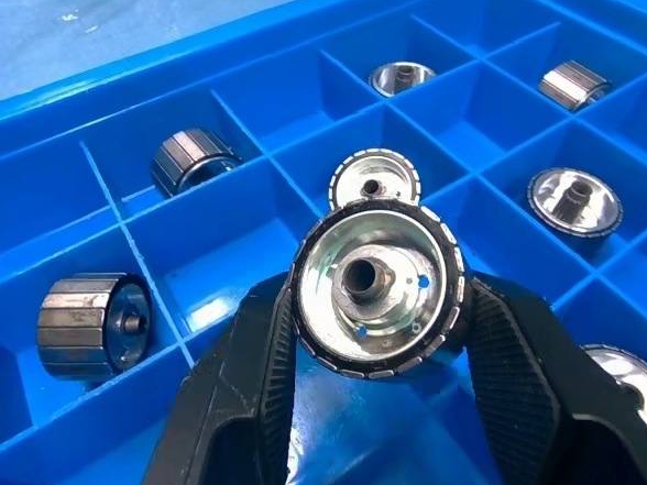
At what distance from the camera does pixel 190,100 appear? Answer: Roughly 16.8 cm.
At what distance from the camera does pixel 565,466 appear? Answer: Roughly 6.0 cm.
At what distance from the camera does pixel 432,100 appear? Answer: Roughly 18.3 cm.
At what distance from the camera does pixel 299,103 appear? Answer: Roughly 19.9 cm.
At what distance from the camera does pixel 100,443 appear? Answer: Roughly 12.5 cm.
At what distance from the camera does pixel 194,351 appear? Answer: Roughly 12.1 cm.
